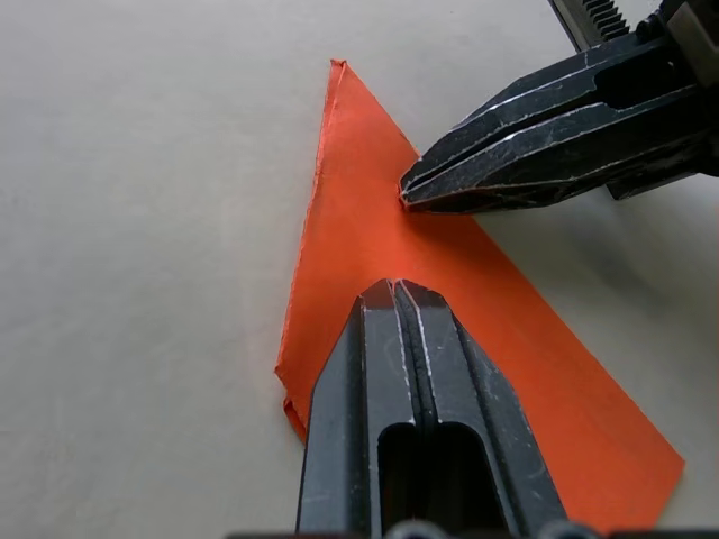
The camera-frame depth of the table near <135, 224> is 9.9 centimeters.
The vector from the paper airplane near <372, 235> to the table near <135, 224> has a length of 5.5 centimeters.
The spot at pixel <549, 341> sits 11.5 centimeters from the camera.
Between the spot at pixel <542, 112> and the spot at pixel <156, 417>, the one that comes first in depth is the spot at pixel <156, 417>.
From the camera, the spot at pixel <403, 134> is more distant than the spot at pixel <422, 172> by 2.2 centimeters.
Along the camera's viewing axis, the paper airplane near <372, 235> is 11.1 centimeters out.
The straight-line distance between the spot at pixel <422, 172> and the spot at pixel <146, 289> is 7.2 centimeters.
